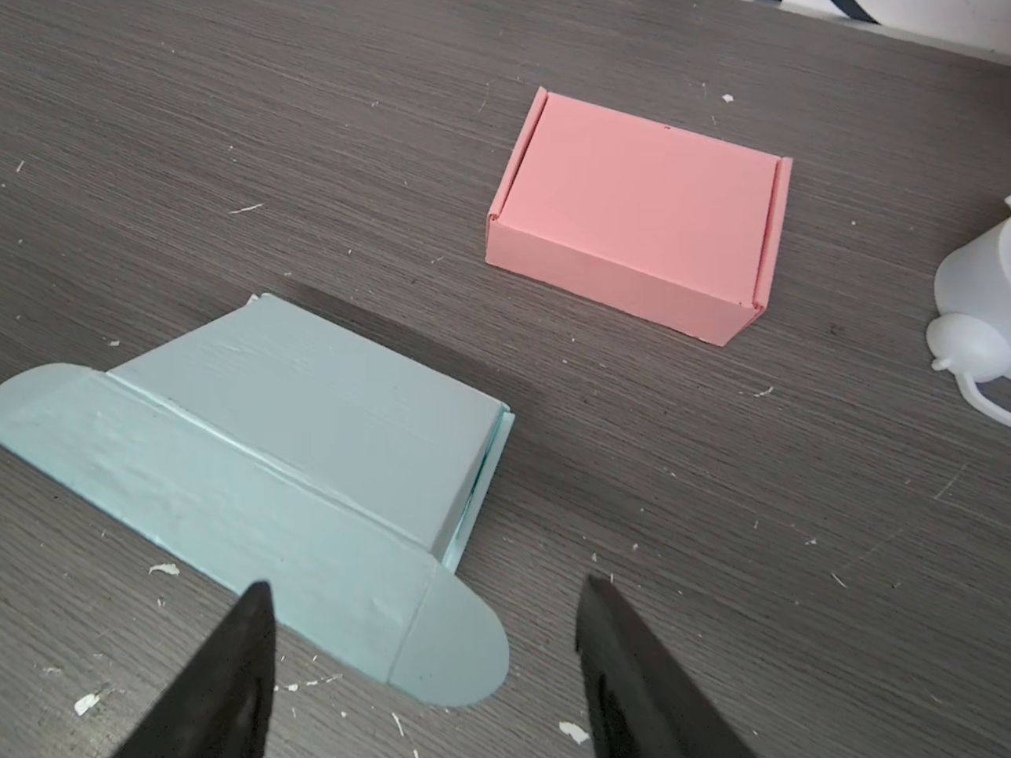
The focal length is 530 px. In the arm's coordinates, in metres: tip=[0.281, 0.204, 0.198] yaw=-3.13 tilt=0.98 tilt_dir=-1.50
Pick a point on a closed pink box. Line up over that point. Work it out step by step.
Closed pink box: at (631, 212)
Spot straight below the gripper: (461, 610)
Offset right in the image: about 0.096 m
Offset up in the image: about 0.188 m
Image right, in the arm's axes = (cos(yaw), sin(yaw)) = (cos(-3.13), sin(-3.13)) = (-1.000, -0.012)
Image up, in the arm's axes = (-sin(yaw), cos(yaw)) = (0.012, -1.000)
Move = offset right * image right + offset up * image up = 0.096 * (-1.000, -0.012) + 0.188 * (0.012, -1.000) = (-0.094, -0.189) m
New position = tip + move = (0.281, 0.204) + (-0.094, -0.189) = (0.187, 0.015) m
Distance to move = sqrt((-0.094)^2 + (-0.189)^2) = 0.211 m
Lined up before the move (within 0.02 m)? 0.211 >= 0.02, so no
